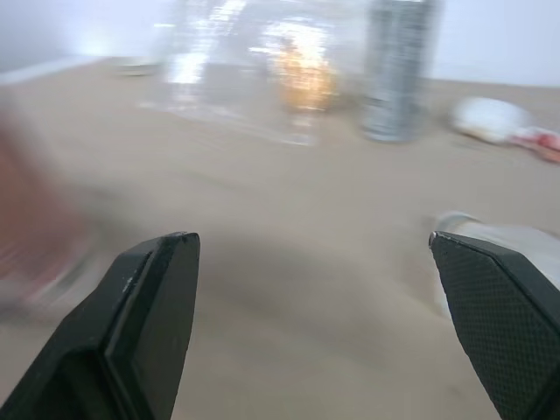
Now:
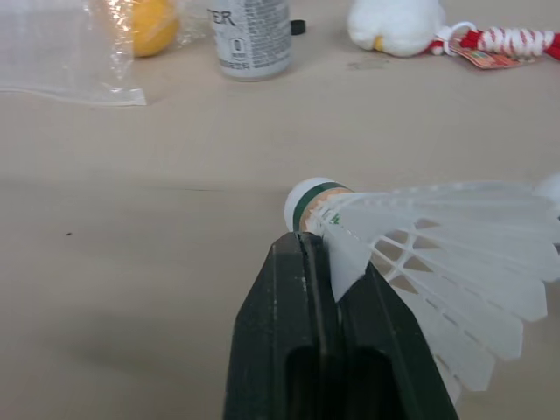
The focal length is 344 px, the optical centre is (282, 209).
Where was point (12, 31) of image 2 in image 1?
[227, 86]
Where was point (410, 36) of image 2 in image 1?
[499, 131]
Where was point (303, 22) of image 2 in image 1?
[418, 107]
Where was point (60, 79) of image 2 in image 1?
[253, 120]
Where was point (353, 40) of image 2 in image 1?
[454, 126]
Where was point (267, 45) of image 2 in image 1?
[400, 122]
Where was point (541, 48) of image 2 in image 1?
out of view
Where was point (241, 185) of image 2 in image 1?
[386, 203]
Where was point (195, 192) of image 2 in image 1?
[358, 202]
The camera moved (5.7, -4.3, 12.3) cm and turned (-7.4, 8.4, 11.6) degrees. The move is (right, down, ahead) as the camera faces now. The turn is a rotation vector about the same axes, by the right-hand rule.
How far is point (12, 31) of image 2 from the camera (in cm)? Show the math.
Same point in image 1: (227, 86)
Lens distortion: small
Corrected for the turn = (227, 86) rotated by (7.4, -8.4, -11.6) degrees = (138, 48)
Disparity in x = 138 - 12 = 126 px
Pixels from centre = 138 - 282 = -144 px
Depth = (focal length * move right - pixels from centre * move ahead) / disparity = (344 * 5.7 - (-144) * 12.3) / 126 = (1960.8 - (-1771.2)) / 126 = 3732 / 126 = 29.6 cm
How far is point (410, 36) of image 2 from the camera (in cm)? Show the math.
Same point in image 1: (499, 131)
Lens distortion: small
Corrected for the turn = (499, 131) rotated by (7.4, -8.4, -11.6) degrees = (419, 54)
Disparity in y = 54 - 36 = 18 px
Pixels from centre = 54 - 209 = -155 px
Depth = (focal length * move down - pixels from centre * move ahead) / disparity = (344 * (-4.3) - (-155) * 12.3) / 18 = (-1479.2 - (-1906.5)) / 18 = 427.3 / 18 = 23.7 cm
